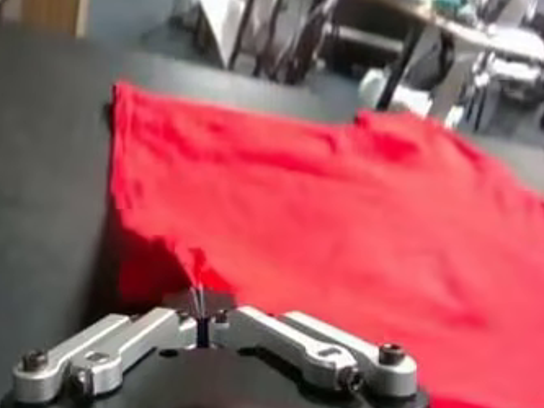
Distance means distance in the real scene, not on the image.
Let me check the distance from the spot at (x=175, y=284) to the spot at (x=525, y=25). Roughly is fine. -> Approximately 1.93 m
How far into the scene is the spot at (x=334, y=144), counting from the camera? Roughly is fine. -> Approximately 0.59 m
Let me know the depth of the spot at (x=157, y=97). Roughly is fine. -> Approximately 0.53 m
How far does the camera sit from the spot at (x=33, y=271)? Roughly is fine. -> Approximately 0.30 m
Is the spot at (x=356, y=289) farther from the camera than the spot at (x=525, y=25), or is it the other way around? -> The spot at (x=525, y=25)
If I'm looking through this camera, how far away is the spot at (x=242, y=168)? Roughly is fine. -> Approximately 0.48 m
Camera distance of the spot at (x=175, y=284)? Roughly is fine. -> Approximately 0.29 m
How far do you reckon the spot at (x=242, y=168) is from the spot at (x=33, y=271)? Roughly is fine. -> Approximately 0.23 m
